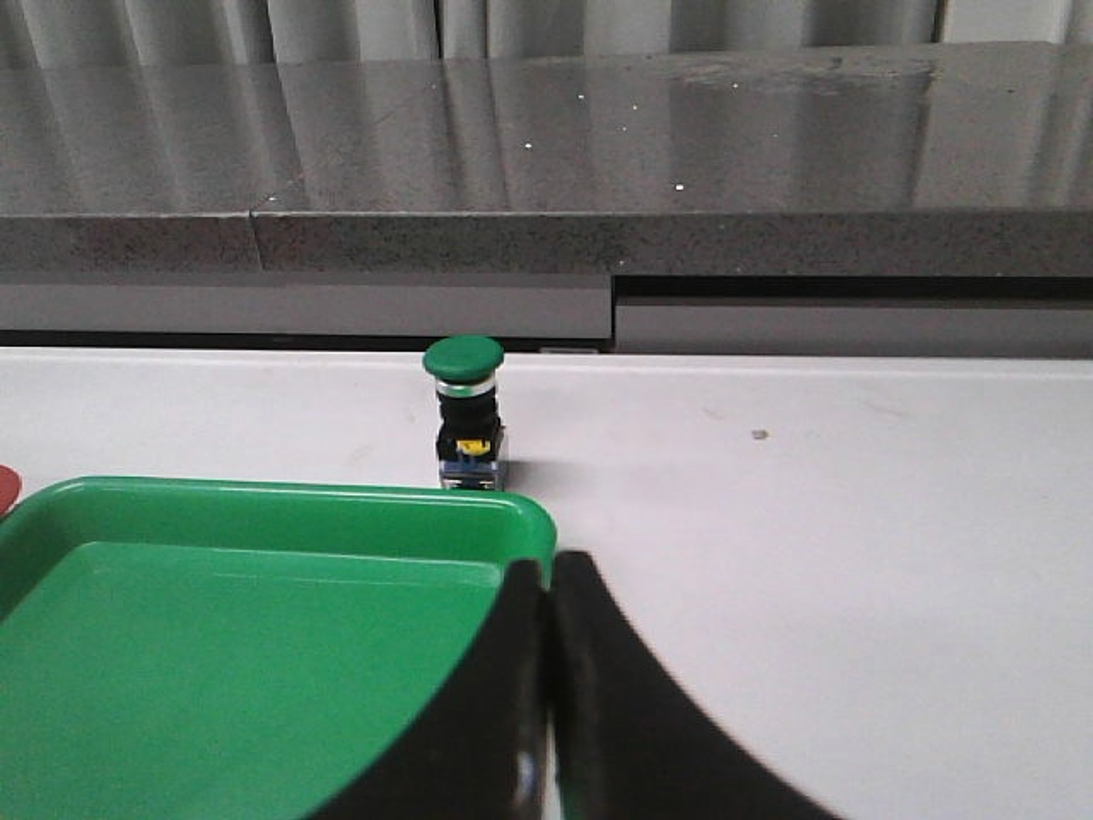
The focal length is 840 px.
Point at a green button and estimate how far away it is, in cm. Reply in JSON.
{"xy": [461, 359], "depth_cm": 39.0}
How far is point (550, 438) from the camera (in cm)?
47.1
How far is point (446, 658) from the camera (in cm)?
33.4
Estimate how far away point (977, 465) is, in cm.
42.9
